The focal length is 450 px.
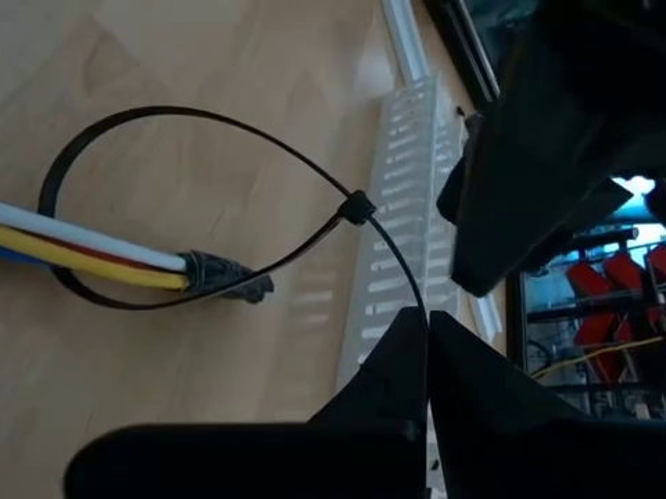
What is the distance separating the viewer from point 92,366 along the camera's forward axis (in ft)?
0.480

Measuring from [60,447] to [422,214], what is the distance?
20.4 centimetres

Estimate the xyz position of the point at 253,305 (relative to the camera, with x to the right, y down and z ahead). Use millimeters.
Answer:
(-36, 25, 209)

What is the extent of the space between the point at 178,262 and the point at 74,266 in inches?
1.18

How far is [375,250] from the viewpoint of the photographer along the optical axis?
0.945 feet

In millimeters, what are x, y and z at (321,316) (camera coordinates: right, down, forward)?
(-6, 37, 250)

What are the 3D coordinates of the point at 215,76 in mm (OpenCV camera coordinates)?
(-54, -81, 217)

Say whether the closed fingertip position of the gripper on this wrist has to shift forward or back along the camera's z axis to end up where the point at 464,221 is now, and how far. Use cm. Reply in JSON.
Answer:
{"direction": "forward", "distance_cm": 2.3}

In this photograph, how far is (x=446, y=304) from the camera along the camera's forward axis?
28.5 cm

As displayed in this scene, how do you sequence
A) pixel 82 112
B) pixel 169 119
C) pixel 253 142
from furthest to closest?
pixel 253 142 → pixel 169 119 → pixel 82 112

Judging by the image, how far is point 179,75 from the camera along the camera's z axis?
0.653ft

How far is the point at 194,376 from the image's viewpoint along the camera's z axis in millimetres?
176

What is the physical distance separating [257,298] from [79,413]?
82 millimetres

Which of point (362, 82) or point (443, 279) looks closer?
point (443, 279)

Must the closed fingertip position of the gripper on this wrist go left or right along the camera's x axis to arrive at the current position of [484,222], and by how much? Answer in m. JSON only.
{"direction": "right", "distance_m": 0.024}

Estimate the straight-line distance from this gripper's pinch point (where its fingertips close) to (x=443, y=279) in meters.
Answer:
0.198

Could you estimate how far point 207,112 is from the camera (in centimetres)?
20.6

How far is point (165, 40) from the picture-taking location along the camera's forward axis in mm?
196

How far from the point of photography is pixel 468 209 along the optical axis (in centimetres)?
13.1

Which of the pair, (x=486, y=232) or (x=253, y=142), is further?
(x=253, y=142)

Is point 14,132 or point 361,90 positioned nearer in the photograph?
point 14,132

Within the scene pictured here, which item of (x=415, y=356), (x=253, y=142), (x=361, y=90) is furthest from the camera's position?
(x=361, y=90)

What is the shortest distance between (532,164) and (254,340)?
0.451 feet

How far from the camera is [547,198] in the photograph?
12.9 cm

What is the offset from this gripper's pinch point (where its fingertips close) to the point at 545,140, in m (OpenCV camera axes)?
(0.043, -0.051, 0.021)

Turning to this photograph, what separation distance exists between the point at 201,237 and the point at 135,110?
0.054m
